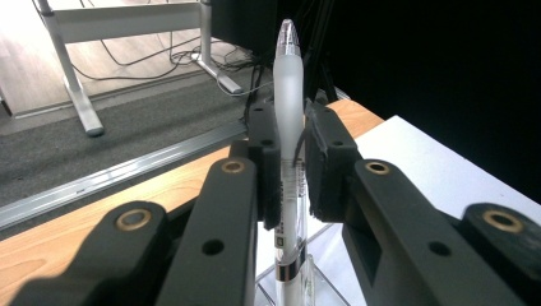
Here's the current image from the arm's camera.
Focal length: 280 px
Looking through the camera, the frosted white pen seen at (290, 128) is about 0.10 metres away.
Between point (337, 35) and point (240, 33), the nearer to the camera turns out to be point (337, 35).
Point (105, 63) has a depth from the camera of 1.61 metres.
